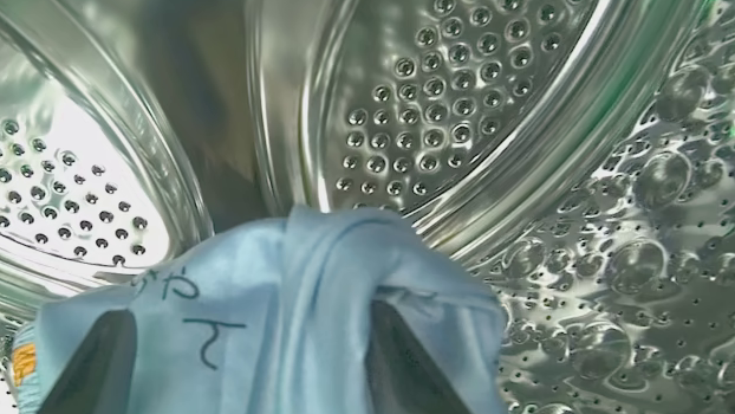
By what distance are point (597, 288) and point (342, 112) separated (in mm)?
162

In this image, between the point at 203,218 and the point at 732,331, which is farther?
the point at 203,218

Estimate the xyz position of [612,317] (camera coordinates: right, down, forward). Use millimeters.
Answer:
(104, 48, 273)

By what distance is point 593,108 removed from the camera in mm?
351

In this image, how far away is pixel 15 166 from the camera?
0.32m

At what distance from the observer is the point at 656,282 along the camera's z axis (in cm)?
26.7

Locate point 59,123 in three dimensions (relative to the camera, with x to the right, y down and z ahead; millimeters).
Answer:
(-177, -50, 314)

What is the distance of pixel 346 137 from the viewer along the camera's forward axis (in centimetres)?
36.2

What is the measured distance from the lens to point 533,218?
1.197 feet

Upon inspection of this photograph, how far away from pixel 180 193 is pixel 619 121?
244mm

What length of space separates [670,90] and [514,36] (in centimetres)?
8.5

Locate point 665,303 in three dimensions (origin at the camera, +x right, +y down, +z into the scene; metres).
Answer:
(0.117, 0.039, 0.258)

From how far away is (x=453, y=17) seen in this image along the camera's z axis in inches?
13.37

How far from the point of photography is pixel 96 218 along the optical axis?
0.35 meters

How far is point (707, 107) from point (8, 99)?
1.126 feet

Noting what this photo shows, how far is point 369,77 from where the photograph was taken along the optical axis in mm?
345

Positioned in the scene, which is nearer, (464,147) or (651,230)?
(651,230)

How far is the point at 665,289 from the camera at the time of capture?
0.26 metres

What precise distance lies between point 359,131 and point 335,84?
0.04m

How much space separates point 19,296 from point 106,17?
0.19 m
